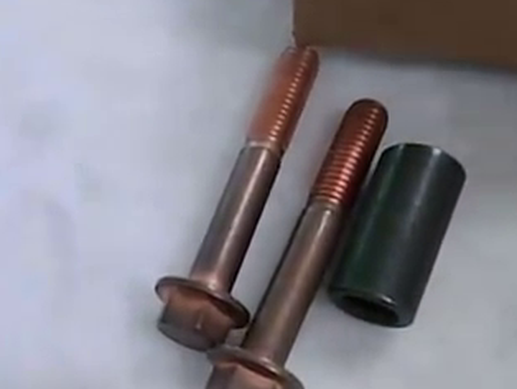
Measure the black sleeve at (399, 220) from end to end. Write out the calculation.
True size ≈ 3.7 cm
Edges: (361, 318), (430, 145)
Size in the image = √((430 - 361)² + (318 - 145)²) = 186 px
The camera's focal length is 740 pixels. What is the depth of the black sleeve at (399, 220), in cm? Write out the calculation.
Distance = focal length · true size / size in the image = 740 · 3.7 / 186 = 14.7 cm
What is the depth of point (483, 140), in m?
0.165
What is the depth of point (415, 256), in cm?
14.4
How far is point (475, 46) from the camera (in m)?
0.164
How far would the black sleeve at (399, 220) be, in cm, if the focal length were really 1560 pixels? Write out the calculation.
Distance = focal length · true size / size in the image = 1560 · 3.7 / 186 = 31.0 cm
